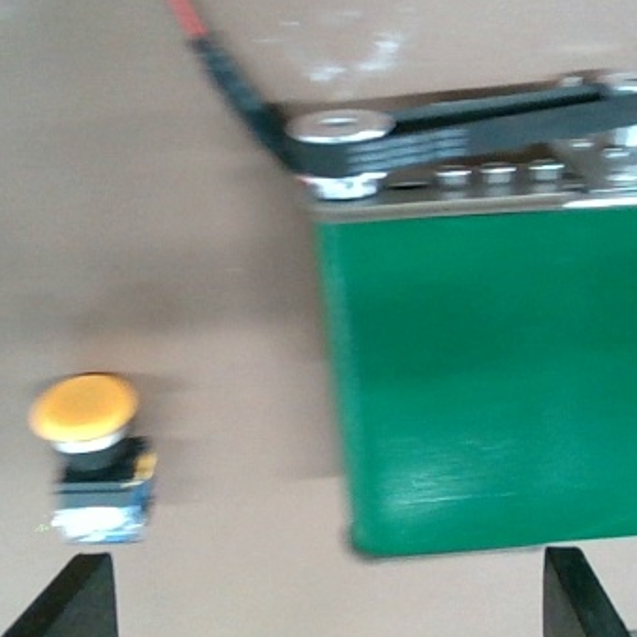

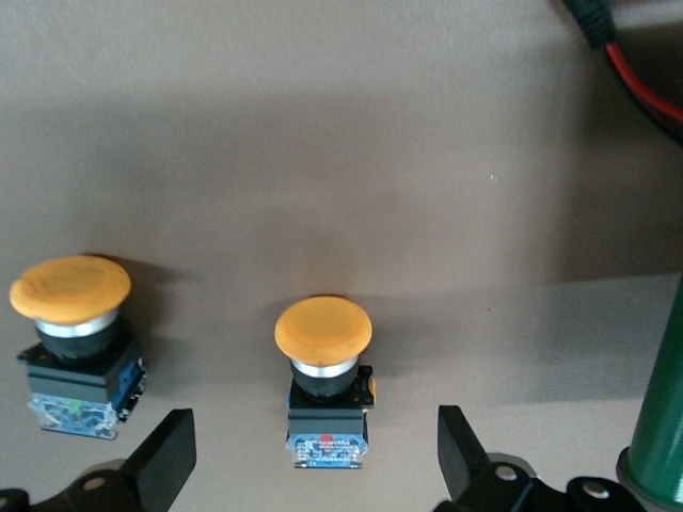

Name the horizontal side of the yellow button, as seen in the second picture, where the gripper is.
right
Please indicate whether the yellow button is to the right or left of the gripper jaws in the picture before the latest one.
left
